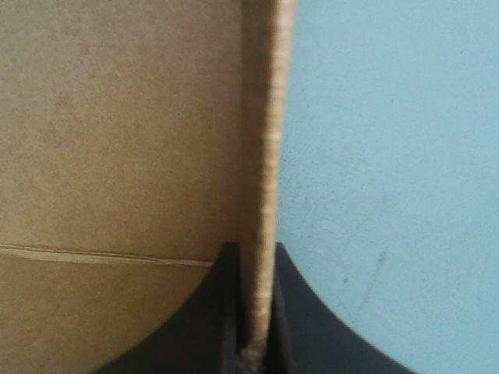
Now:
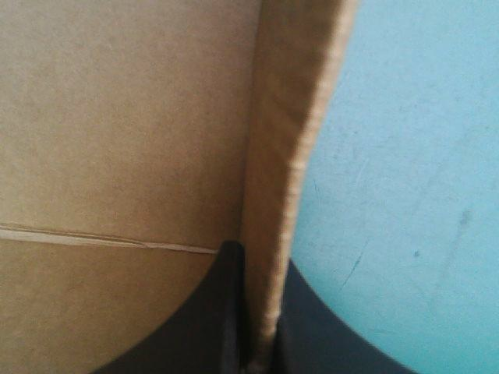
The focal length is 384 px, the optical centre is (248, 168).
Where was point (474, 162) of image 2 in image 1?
[389, 218]
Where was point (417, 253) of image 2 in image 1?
[346, 280]
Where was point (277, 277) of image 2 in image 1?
moved
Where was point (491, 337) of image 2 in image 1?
[400, 356]
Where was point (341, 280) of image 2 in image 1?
hidden
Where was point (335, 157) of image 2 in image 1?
[292, 201]
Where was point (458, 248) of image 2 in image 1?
[376, 280]
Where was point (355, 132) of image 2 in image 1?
[308, 186]
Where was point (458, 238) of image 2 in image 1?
[376, 272]
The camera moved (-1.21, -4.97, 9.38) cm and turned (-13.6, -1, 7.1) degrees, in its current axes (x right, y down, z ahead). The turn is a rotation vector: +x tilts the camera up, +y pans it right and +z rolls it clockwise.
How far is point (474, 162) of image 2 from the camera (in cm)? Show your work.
Match in image 1: (389, 218)
Lens distortion: small
Without the rotation = (389, 218) rotated by (13.6, 1, -7.1) degrees = (397, 108)
Parallax in x = 397 - 474 = -77 px
Pixels from centre = 397 - 248 = 149 px
Depth = (focal length · move right - pixels from centre · move ahead) / parallax = (384 · (-1.21) - 149 · 9.38) / (-77) = (-464.64 - 1397.62) / (-77) = -1862.26 / (-77) = 24.2 cm
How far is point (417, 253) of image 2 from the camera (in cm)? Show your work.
Match in image 1: (346, 280)
Lens distortion: small
Without the rotation = (346, 280) rotated by (13.6, 1, -7.1) degrees = (357, 174)
Parallax in y = 174 - 253 = -79 px
Pixels from centre = 174 - 168 = 6 px
Depth = (focal length · move down - pixels from centre · move ahead) / parallax = (384 · (-4.97) - 6 · 9.38) / (-79) = (-1908.48 - 56.28) / (-79) = -1964.76 / (-79) = 24.9 cm
